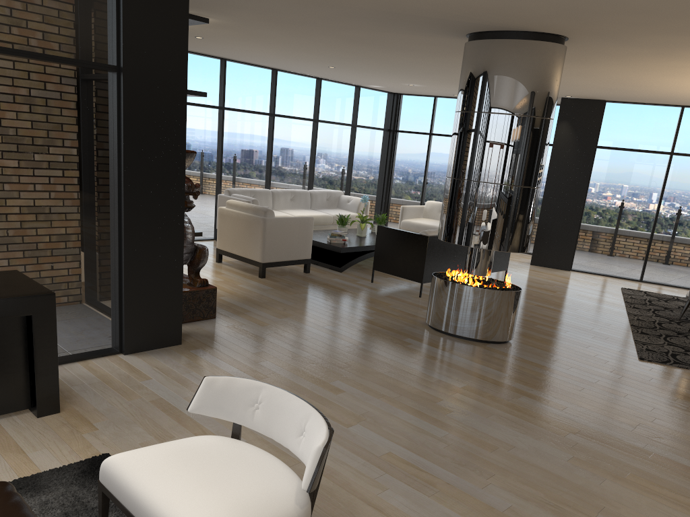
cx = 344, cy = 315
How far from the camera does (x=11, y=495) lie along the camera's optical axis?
6.63ft

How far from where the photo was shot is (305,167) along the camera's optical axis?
10.6 m

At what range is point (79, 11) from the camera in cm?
376

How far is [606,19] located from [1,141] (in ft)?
13.7

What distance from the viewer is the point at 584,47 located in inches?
211

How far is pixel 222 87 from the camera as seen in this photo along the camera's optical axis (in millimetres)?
9011

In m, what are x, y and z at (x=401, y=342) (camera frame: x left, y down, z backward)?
(-0.52, 0.25, -5.45)

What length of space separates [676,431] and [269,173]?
7.59 m

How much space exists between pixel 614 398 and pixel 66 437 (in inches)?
153

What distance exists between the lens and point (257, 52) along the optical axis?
7917mm

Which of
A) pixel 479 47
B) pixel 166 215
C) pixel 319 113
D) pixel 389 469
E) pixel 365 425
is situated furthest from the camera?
pixel 319 113

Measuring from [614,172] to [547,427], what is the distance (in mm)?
6964

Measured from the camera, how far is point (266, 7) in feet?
16.6

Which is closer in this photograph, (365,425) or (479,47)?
(365,425)

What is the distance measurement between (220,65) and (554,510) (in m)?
8.09

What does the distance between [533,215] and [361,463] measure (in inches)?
124

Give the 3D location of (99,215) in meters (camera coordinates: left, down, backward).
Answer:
(1.73, -0.70, -4.20)

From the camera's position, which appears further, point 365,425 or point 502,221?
point 502,221

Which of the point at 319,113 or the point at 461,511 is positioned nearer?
the point at 461,511

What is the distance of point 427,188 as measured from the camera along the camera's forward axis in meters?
11.9

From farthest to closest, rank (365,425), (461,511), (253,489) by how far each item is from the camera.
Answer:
(365,425), (461,511), (253,489)

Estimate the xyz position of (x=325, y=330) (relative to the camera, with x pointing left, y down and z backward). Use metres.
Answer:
(0.19, 0.14, -5.57)

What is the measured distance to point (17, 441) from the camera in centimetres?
319
